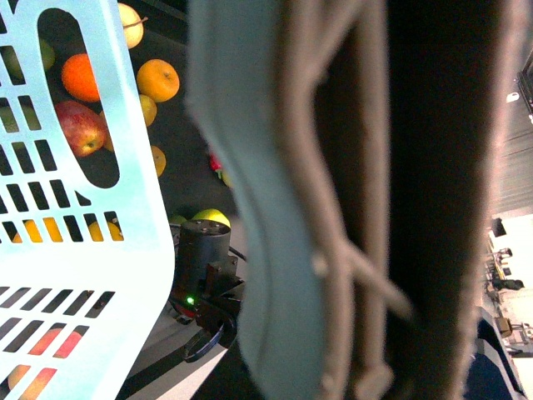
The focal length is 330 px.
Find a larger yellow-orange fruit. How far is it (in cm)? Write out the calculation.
Location: (158, 79)
Edge pixels: (149, 96), (168, 63)
Apparent size = sqrt((168 - 149)**2 + (96 - 63)**2) = 38 px
Real size ~ 7.9 cm
Depth = focal length * real size / apparent size = 330 * 7.9 / 38 = 68.6 cm
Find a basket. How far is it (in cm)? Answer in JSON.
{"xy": [110, 283], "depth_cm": 23.4}
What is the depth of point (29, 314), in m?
0.23
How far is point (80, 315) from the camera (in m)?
0.21
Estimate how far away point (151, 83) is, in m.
0.66
